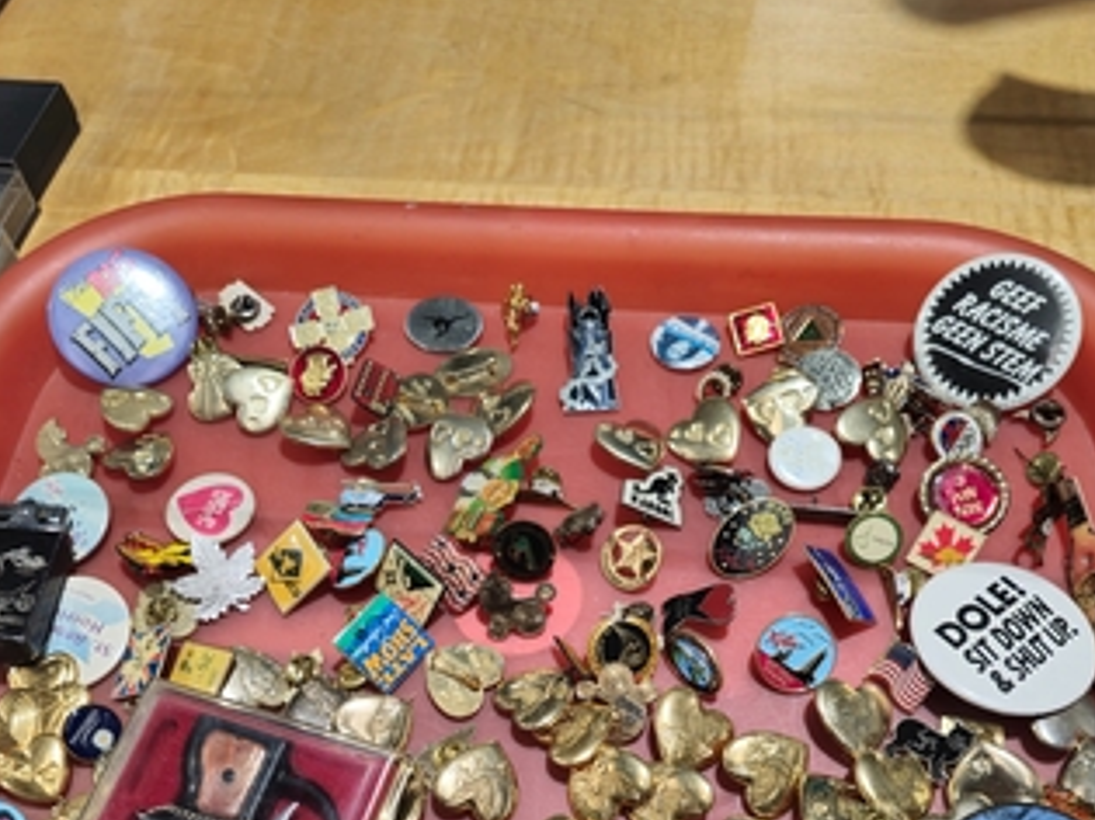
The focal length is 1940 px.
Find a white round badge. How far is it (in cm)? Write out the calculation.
Position in the image: (1002, 641)
Edge pixels: (915, 599), (1093, 679)
Size in pixels = √((1093 − 915)² + (679 − 599)²) = 195 px
Real size ≈ 5.6 cm
Depth = focal length × real size / size in pixels = 1940 × 5.6 / 195 = 55.7 cm
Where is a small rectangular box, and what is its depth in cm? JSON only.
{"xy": [241, 814], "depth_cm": 53.7}
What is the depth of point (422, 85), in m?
0.744
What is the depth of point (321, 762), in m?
0.543
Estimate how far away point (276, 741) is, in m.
0.546
